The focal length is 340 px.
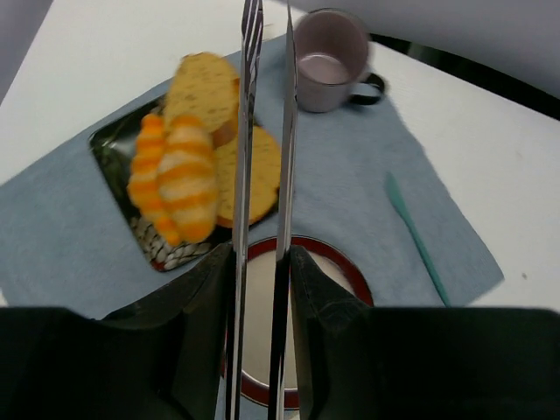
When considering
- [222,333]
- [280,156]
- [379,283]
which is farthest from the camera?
[379,283]

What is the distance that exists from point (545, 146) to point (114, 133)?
564mm

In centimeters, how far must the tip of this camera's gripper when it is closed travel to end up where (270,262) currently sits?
27.3

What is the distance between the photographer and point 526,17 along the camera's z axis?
37.4 cm

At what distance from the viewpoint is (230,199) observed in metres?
0.372

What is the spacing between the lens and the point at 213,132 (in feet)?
1.199

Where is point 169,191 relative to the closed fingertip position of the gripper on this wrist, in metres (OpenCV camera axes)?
(-0.096, -0.038, 0.184)

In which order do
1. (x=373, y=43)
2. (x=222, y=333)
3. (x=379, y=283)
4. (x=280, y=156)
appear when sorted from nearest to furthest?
(x=222, y=333)
(x=280, y=156)
(x=379, y=283)
(x=373, y=43)

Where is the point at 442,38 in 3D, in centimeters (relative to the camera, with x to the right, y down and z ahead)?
(22.2, -22.9, 44.7)

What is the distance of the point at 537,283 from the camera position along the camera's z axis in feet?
1.464

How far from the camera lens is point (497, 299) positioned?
0.441 metres

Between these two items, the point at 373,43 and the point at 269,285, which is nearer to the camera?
the point at 269,285

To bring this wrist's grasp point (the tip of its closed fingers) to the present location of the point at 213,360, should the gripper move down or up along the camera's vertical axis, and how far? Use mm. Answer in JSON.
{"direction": "down", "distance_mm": 25}

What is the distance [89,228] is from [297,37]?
32.8 centimetres

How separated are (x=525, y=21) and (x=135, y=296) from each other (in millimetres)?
545

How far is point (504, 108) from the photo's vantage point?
0.465 metres

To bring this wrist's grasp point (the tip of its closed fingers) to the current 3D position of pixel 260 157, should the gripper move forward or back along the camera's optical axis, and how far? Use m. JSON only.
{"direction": "forward", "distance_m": 0.237}

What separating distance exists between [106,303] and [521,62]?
59.7 centimetres

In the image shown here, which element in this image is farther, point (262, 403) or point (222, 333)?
point (262, 403)

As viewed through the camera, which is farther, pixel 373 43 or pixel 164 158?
pixel 373 43

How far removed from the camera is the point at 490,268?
0.441 m

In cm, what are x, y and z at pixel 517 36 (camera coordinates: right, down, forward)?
(28.7, -20.8, 39.9)

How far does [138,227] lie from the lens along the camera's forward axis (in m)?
0.403

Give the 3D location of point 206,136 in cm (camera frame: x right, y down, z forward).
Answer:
(-6.8, -7.9, 34.9)

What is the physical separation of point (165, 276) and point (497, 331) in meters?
0.416

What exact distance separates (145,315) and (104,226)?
0.385 metres

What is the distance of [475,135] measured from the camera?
45.9 centimetres
